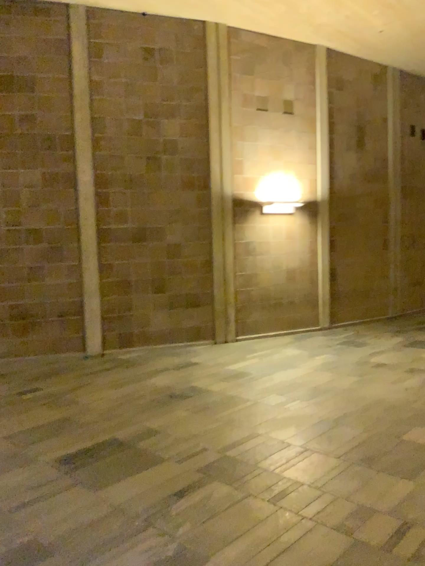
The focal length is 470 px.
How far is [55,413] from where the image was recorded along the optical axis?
4203mm

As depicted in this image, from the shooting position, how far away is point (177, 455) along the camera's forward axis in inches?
131

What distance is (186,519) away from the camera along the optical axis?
253cm

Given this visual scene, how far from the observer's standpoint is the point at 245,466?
10.2 feet

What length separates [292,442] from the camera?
3.47 m

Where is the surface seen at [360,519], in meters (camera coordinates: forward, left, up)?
(2.48, -0.78, -1.28)

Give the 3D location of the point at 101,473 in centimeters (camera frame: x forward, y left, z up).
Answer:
(308, 71, -128)

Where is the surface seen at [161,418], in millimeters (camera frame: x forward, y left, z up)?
(4055, 429, -1212)

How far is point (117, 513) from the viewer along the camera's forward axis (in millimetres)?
2607

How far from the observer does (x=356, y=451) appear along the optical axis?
3.29m

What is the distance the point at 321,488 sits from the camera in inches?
110

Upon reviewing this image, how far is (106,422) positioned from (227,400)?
3.75ft

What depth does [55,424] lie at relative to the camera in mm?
3943

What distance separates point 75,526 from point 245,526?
2.95 ft
